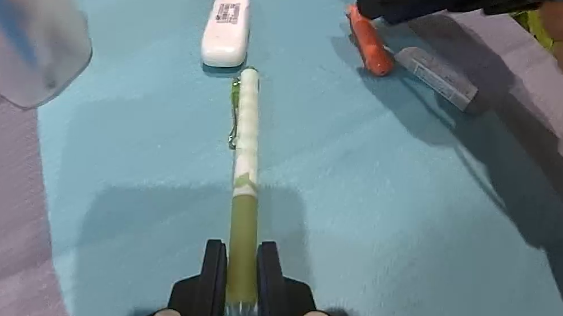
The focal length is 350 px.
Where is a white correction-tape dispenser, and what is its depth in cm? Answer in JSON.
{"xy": [225, 30], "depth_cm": 18.3}
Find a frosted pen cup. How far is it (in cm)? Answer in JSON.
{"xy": [16, 20], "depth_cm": 13.6}
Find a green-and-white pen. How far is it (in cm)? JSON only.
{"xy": [247, 157], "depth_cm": 14.6}
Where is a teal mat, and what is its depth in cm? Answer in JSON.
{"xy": [141, 146], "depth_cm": 16.3}
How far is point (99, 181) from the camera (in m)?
0.15
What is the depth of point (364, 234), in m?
0.14
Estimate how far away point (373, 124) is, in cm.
16.8
